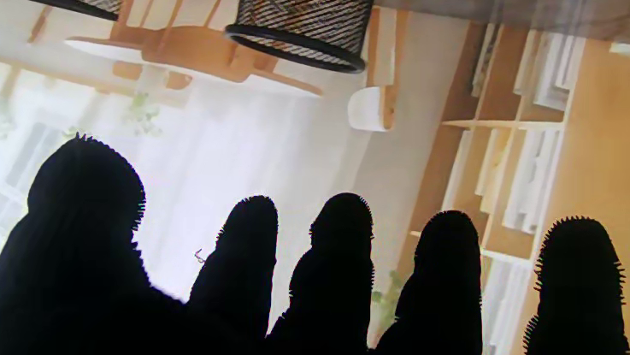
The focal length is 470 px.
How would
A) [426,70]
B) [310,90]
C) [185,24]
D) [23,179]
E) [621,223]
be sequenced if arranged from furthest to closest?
[23,179] > [185,24] > [310,90] > [426,70] > [621,223]

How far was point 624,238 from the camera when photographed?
0.402m

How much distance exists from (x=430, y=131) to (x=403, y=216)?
0.289 ft

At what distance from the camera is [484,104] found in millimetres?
447

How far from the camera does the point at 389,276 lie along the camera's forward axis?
0.448m

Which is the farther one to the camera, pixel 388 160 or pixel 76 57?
pixel 76 57

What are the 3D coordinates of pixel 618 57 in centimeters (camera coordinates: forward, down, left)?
(42.1, -11.1, -28.2)

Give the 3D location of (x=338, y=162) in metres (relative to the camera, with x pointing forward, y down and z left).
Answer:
(0.482, -0.016, -0.025)

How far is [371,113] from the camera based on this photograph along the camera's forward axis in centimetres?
48.3

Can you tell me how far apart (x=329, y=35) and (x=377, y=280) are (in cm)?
26.9

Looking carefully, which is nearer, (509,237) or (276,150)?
(509,237)

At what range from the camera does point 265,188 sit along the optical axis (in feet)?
1.645

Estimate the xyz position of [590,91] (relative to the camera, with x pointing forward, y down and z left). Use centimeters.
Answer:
(42.4, -7.9, -25.5)

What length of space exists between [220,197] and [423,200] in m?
0.217

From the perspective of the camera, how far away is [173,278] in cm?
51.9

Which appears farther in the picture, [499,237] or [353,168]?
[353,168]

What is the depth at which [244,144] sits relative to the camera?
518mm

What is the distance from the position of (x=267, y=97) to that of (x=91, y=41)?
0.314 metres

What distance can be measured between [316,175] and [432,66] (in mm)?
165

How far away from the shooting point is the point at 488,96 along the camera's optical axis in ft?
1.468

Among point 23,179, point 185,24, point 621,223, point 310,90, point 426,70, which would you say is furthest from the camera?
point 23,179

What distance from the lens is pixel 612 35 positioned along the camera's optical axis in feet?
1.309

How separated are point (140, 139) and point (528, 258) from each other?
1.448 feet
